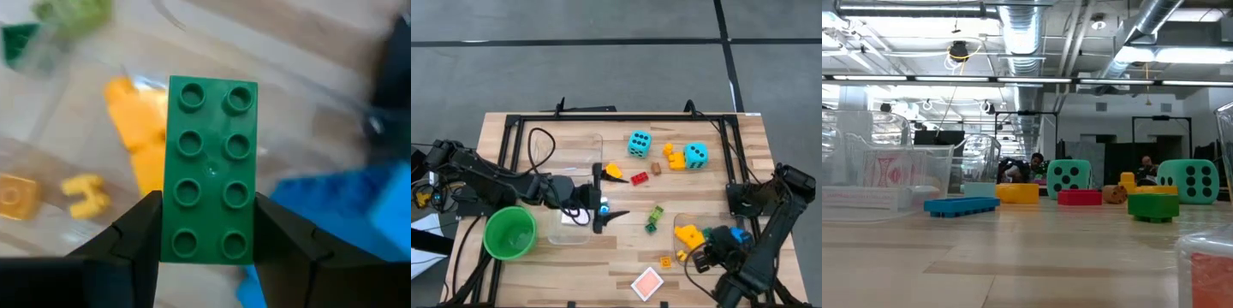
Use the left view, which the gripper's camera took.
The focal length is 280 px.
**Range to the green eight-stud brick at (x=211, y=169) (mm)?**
96 mm.

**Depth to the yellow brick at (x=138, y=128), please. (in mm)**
211 mm.

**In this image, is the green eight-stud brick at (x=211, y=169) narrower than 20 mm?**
No.

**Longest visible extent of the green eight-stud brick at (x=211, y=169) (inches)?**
2.5 in.

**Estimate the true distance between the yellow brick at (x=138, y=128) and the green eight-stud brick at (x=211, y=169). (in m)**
0.125 m.

